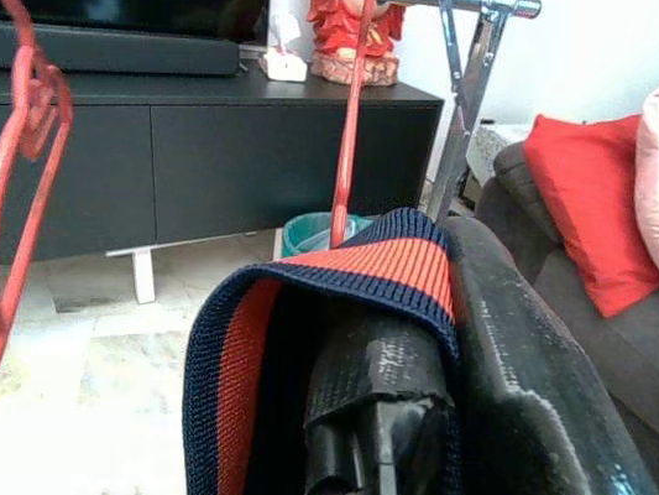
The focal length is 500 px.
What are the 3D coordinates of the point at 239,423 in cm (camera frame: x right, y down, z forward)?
(-1.4, 2.7, 7.7)

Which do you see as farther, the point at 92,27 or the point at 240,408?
the point at 92,27

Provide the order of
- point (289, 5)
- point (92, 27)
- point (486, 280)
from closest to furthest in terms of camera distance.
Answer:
point (486, 280)
point (92, 27)
point (289, 5)

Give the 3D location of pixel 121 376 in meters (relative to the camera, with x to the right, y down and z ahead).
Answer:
(-0.435, 0.271, 1.074)

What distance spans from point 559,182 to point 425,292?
92.6 cm

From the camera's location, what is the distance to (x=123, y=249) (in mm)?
1099

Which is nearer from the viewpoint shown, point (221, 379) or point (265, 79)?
point (221, 379)

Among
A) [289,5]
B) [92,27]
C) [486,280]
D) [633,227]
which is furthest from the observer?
[289,5]

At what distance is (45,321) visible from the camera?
118.2cm

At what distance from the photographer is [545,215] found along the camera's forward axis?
3.154ft

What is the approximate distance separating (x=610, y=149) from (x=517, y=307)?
0.989 m

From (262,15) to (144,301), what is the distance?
774mm

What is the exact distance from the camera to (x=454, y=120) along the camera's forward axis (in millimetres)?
601

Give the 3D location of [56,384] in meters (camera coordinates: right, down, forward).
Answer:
(-0.550, 0.276, 1.036)

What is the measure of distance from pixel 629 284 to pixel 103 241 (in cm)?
101.8

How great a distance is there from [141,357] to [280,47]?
0.814 metres

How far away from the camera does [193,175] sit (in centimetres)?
109.4

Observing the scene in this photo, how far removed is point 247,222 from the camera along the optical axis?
1.226 meters

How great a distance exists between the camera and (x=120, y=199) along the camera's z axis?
104.0 cm

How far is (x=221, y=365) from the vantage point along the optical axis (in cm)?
7.3

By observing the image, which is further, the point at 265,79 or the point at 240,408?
the point at 265,79

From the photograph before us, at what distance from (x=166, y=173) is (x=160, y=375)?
42.9cm

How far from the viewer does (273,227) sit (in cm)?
127.0
